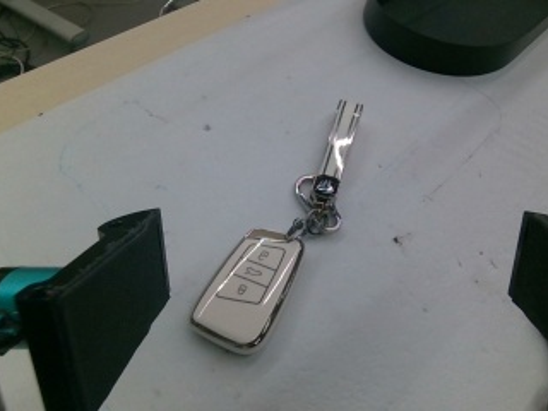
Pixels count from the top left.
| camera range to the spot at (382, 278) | 210 mm |
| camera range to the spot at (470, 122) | 279 mm |
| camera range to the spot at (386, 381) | 180 mm |
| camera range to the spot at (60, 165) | 257 mm |
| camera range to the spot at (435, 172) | 252 mm |
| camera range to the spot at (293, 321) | 197 mm |
